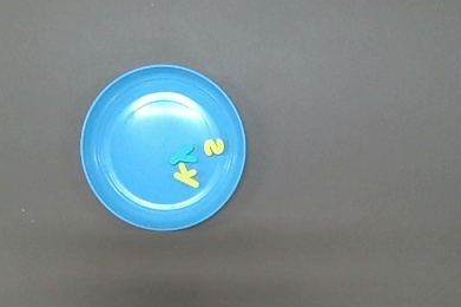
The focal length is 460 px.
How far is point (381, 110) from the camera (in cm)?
55.7
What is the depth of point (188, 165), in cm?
56.2
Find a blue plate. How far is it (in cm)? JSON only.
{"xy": [162, 143], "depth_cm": 56.1}
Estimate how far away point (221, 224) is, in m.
0.576
